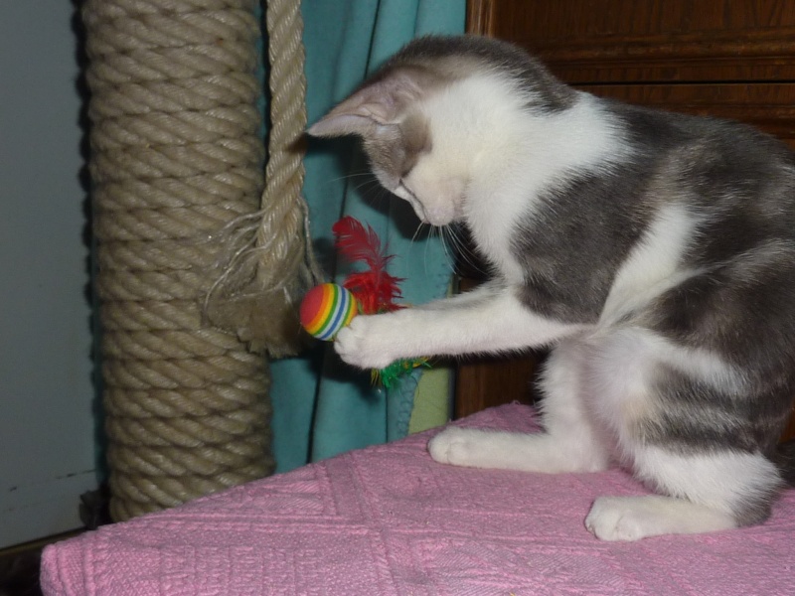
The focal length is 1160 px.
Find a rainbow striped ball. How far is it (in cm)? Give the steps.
Position in the image: (327, 310)
Edges: (306, 330), (348, 290)
Size in the image = sqrt((348 - 306)^2 + (330 - 290)^2) = 58 px
Real size ≈ 3.3 cm
Distance from the camera = focal length * real size / size in the image = 1160 * 3.3 / 58 = 66.0 cm
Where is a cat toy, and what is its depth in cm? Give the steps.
Position in the image: (357, 293)
Edges: (345, 218), (373, 380)
Size in the image = sqrt((373 - 345)^2 + (380 - 218)^2) = 164 px
Real size ≈ 10.4 cm
Distance from the camera = focal length * real size / size in the image = 1160 * 10.4 / 164 = 73.6 cm
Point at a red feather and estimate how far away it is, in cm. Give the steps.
Position in the image: (373, 255)
Edges: (345, 217), (386, 310)
Size in the image = sqrt((386 - 345)^2 + (310 - 217)^2) = 102 px
Real size ≈ 6.5 cm
Distance from the camera = focal length * real size / size in the image = 1160 * 6.5 / 102 = 73.9 cm
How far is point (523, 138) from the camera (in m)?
0.69
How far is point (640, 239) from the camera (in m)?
0.67
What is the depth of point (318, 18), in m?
0.93
